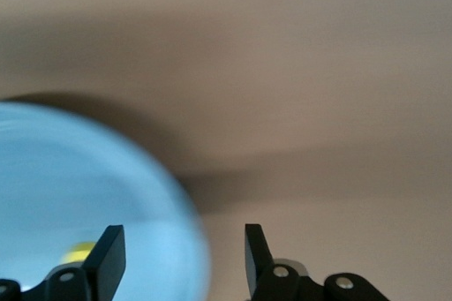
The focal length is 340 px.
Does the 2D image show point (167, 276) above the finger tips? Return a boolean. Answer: False.
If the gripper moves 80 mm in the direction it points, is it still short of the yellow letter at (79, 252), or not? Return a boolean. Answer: false
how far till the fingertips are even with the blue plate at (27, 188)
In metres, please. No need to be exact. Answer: Roughly 0.04 m ahead of the tips.
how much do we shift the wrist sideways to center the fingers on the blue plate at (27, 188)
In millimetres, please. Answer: Estimate: 94 mm to the left.
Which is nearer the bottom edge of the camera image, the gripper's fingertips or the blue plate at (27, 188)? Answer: The gripper's fingertips are closer to the bottom edge than the blue plate at (27, 188).
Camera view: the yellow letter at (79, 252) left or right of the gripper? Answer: Confirmed: left.
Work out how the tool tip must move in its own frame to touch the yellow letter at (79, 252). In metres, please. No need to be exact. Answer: Move 0.07 m to the left, 0.03 m down and 0.05 m forward.
